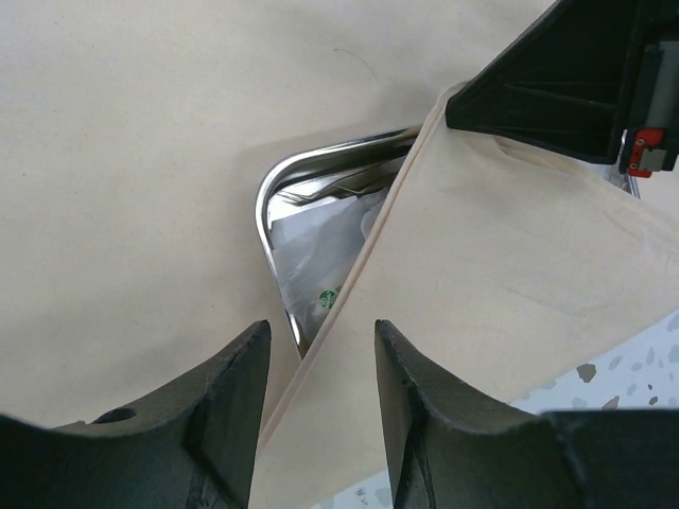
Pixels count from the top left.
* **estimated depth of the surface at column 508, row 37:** 29 cm
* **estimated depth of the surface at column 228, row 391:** 9 cm
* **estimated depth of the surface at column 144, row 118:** 21 cm
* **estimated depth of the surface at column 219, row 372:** 9 cm
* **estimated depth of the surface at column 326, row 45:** 24 cm
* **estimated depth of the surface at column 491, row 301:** 25 cm
